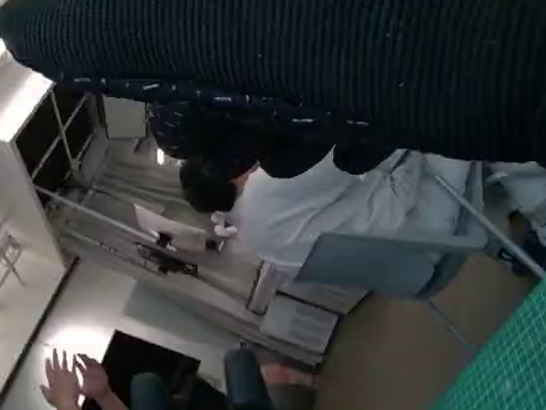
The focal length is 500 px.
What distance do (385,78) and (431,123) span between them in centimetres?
1.1

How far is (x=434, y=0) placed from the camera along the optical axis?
77 mm

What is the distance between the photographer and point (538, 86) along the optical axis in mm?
75

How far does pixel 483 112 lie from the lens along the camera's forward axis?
0.079 metres

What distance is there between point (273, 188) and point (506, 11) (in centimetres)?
108.4

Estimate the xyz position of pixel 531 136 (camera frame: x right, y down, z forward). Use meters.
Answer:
(0.039, -0.010, 0.079)

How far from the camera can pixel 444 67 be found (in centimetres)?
7.9

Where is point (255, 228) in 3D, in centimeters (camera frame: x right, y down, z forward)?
(-4.6, 5.9, 123.8)

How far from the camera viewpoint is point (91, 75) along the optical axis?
0.093 m

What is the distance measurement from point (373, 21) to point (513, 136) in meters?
0.028

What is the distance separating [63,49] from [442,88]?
6.7cm

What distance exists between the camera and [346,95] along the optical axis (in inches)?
3.32

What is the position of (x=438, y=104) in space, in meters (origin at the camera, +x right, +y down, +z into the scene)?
(0.026, -0.016, 0.081)

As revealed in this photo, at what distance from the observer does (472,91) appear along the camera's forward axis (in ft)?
0.257

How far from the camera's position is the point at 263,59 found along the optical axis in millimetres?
85

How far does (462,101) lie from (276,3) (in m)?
0.034

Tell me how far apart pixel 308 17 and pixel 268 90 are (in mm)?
13

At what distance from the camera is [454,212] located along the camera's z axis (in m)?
1.246
